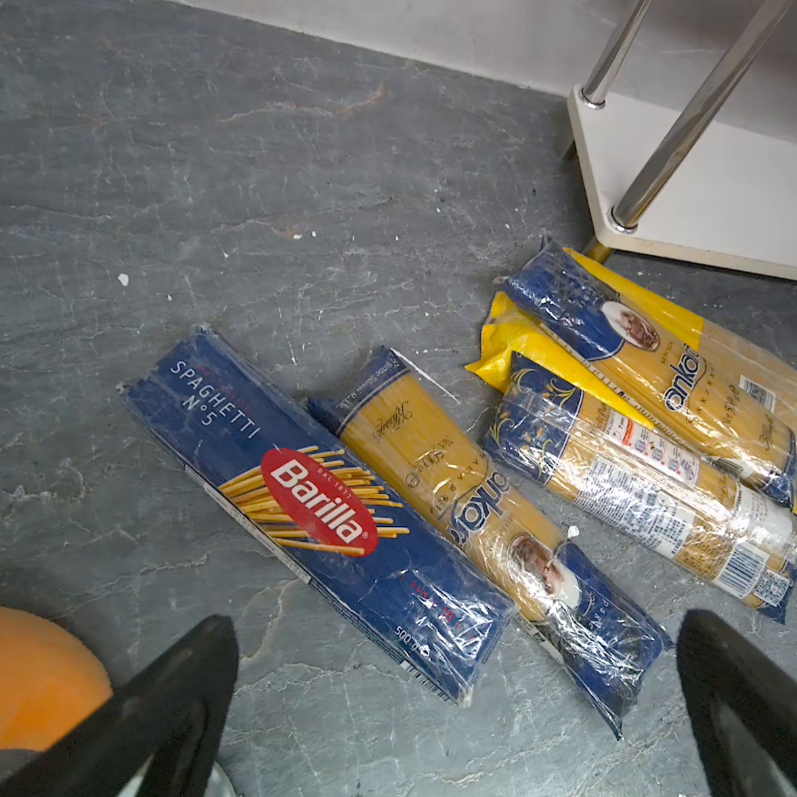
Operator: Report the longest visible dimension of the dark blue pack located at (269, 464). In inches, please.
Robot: In real life, the dark blue pack located at (269, 464) is about 10.1 inches long.
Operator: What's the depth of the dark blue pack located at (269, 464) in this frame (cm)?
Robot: Seen from the camera, the dark blue pack located at (269, 464) lies at a depth of 26.8 centimetres.
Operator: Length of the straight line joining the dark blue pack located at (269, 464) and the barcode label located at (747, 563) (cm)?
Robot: The 3D distance between the dark blue pack located at (269, 464) and the barcode label located at (747, 563) comes to 35.1 centimetres.
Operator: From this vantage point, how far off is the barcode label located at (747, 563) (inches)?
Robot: The distance from the camera to the barcode label located at (747, 563) is 13.6 inches.
